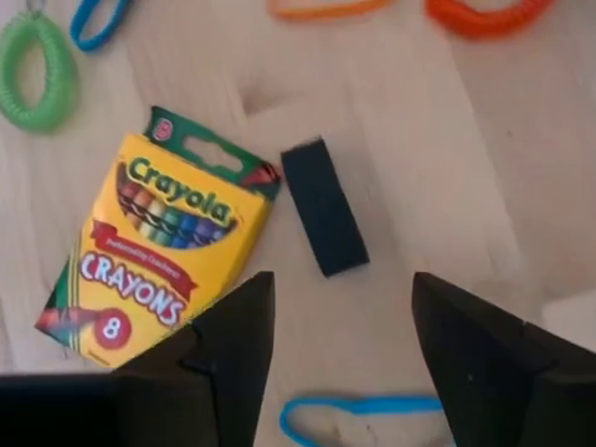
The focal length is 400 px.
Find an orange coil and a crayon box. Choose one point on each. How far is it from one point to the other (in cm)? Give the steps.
Orange coil: pixel (493, 24), depth ≈ 16.6 cm
Crayon box: pixel (173, 224), depth ≈ 16.9 cm
Difference across the image ≈ 15.7 cm
Depth difference = 16.9 − 16.6 = 0.3 cm
Distance = √(difference across the image² + depth difference²) = √(15.7² + 0.3²) = 15.7 cm
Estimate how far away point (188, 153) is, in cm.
18.2
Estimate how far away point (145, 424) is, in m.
0.038
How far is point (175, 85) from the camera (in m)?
0.186
